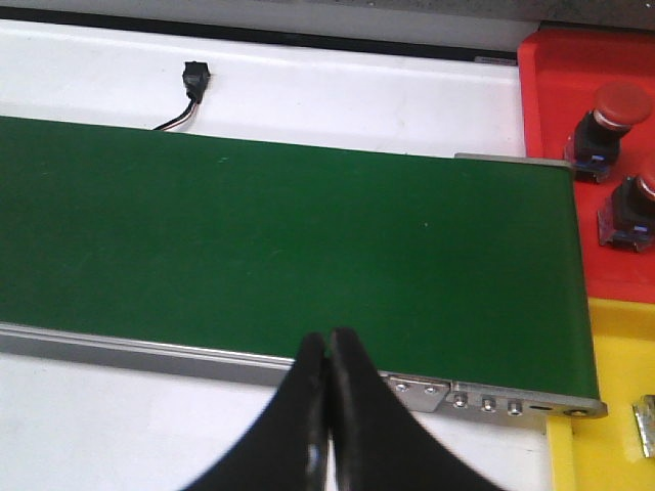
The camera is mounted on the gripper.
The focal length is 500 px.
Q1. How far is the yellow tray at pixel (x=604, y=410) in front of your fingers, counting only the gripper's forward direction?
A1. 11 centimeters

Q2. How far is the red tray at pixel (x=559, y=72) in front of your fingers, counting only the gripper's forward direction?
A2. 38 centimeters

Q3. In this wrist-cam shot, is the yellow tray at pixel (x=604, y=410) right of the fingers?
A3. yes

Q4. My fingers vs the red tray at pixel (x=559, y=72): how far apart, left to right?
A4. 21 centimeters to the right

